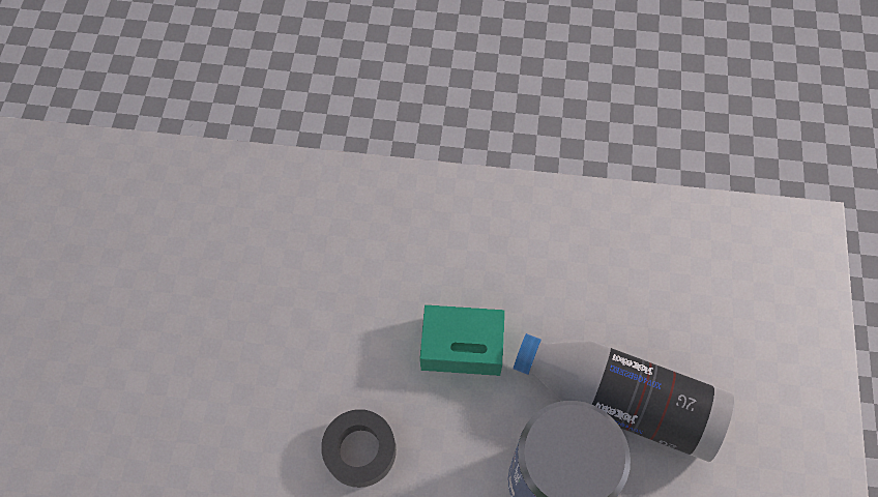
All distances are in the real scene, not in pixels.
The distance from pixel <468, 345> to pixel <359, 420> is 104 millimetres.
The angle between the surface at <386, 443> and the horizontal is 0 degrees.
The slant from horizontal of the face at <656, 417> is 40 degrees.
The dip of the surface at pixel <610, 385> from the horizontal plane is 18 degrees.
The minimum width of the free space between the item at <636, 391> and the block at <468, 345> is 9 millimetres.
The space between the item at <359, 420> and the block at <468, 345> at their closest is 52 millimetres.
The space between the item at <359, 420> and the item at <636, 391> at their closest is 106 millimetres.
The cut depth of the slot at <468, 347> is 7 millimetres.
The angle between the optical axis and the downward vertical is 25 degrees.
